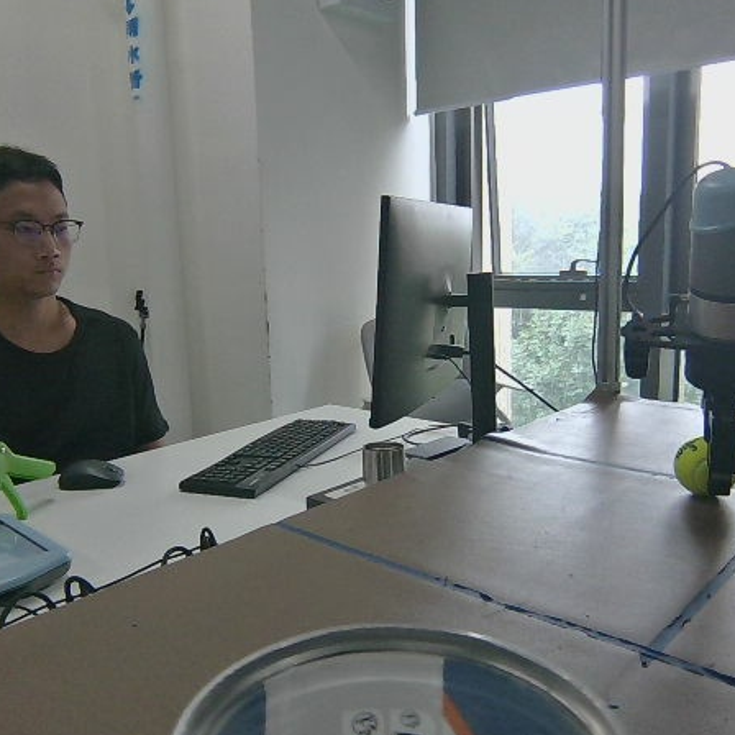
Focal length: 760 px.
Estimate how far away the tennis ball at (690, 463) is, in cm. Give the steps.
Real size ~ 5.7 cm
Endpoints: (690, 440), (692, 493)
Size in the image = sqrt((692 - 690)**2 + (493 - 440)**2) = 53 px
Distance from the camera = focal length * real size / size in the image = 760 * 5.7 / 53 = 81.7 cm
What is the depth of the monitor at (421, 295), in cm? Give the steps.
Real size ~ 32.2 cm
Endpoints: (419, 406), (423, 200)
Size in the image = sqrt((423 - 419)**2 + (406 - 200)**2) = 206 px
Distance from the camera = focal length * real size / size in the image = 760 * 32.2 / 206 = 118.8 cm
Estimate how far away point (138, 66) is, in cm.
250.0
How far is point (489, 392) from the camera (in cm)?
122.6
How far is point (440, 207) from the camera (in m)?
1.213
